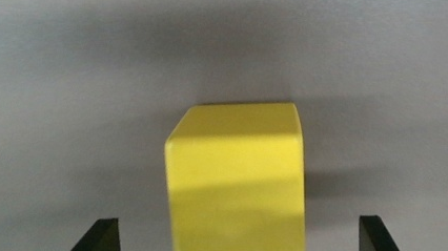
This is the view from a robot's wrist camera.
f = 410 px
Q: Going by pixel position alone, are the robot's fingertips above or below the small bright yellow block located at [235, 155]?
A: below
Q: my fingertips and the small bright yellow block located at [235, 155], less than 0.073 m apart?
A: yes
